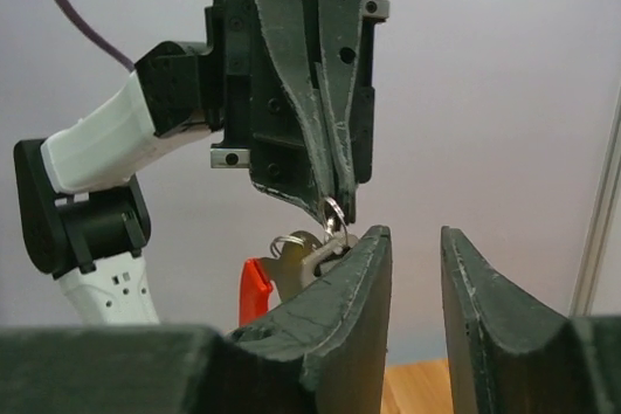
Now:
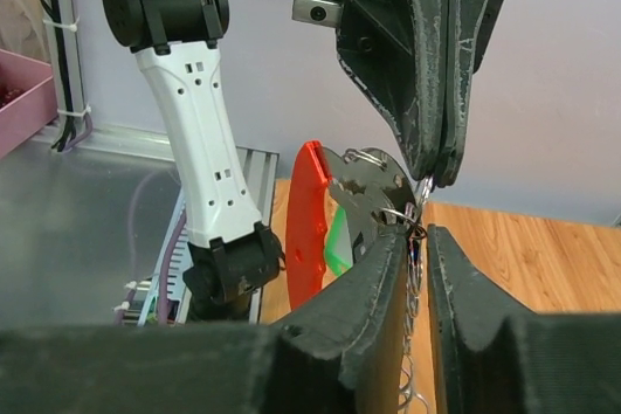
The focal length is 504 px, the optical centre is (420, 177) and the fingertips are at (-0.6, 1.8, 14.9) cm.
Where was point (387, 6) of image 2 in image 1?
[283, 133]
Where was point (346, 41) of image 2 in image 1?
[257, 171]
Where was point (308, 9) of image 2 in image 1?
[223, 157]
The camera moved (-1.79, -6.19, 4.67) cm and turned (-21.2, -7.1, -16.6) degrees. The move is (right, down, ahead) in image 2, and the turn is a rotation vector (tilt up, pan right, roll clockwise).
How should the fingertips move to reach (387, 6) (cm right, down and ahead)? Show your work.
Same point in image 1: (283, 133)
Lens distortion: small
With the camera's turn undone = (283, 133) rotated by (21.2, 7.1, 16.6) degrees = (384, -98)
Shift in y = -98 - 6 = -104 px
Pixels from centre = -98 - 177 = -275 px
Depth = (focal length × move down - pixels from centre × move ahead) / shift = (504 × (-6.19) - (-275) × 4.67) / (-104) = (-3119.76 - (-1284.25)) / (-104) = -1835.51 / (-104) = 17.6 cm
Right of the camera = (x - centre x) × depth / focal length = (387 - 420) × 17.6 / 504 = -1.2 cm
Down from the camera = (y - centre y) × depth / focal length = (6 - 177) × 17.6 / 504 = -6.0 cm
Offset = (right, down, depth) - fingertips = (-1.2, -6.0, 17.6) - (-0.6, 1.8, 14.9) = (-0.6, -7.8, 2.7) cm
Between the fingers? no
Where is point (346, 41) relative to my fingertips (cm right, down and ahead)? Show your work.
Same point in image 1: (257, 171)
Lens distortion: small
With the camera's turn undone = (257, 171) rotated by (21.2, 7.1, 16.6) degrees = (349, -61)
Shift in y = -61 - 41 = -102 px
Pixels from centre = -61 - 177 = -238 px
Depth = (focal length × move down - pixels from centre × move ahead) / shift = (504 × (-6.19) - (-238) × 4.67) / (-102) = (-3119.76 - (-1111.46)) / (-102) = -2008.3 / (-102) = 19.7 cm
Right of the camera = (x - centre x) × depth / focal length = (346 - 420) × 19.7 / 504 = -2.9 cm
Down from the camera = (y - centre y) × depth / focal length = (41 - 177) × 19.7 / 504 = -5.3 cm
Offset = (right, down, depth) - fingertips = (-2.9, -5.3, 19.7) - (-0.6, 1.8, 14.9) = (-2.3, -7.1, 4.8) cm
Between the fingers? no
